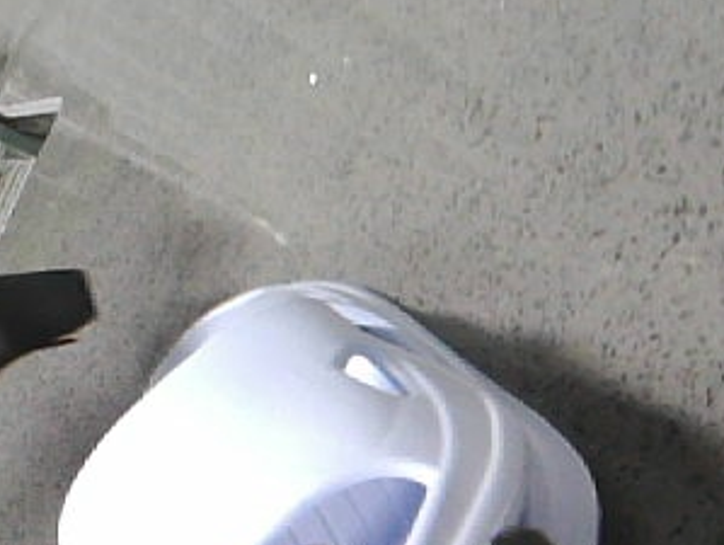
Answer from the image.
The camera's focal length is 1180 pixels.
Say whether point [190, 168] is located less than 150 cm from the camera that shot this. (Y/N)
Y

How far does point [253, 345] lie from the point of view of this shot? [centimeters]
28

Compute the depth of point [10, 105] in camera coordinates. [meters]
1.07

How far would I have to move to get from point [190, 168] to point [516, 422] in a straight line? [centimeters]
42

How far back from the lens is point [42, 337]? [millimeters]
424

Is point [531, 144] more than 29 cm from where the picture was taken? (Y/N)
Y

